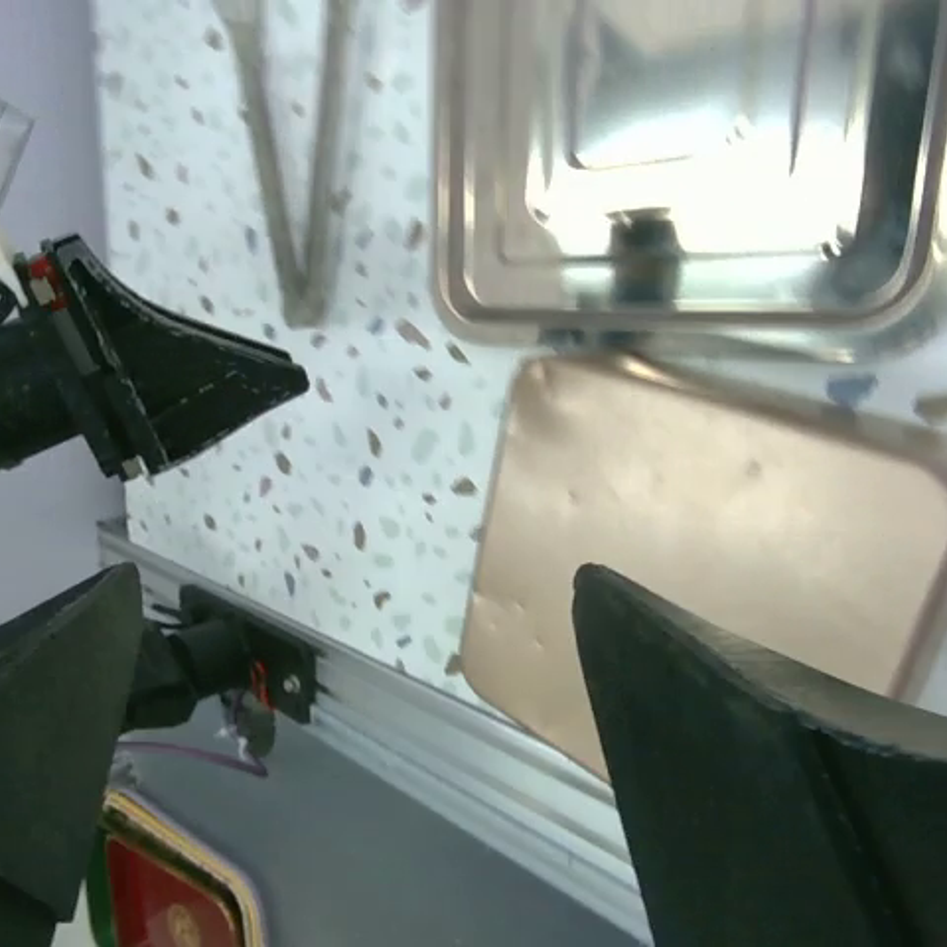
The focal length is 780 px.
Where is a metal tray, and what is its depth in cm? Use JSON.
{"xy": [805, 523], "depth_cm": 27.4}
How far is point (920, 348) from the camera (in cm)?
29.5
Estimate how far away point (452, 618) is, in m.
0.504
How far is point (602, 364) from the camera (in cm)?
33.3
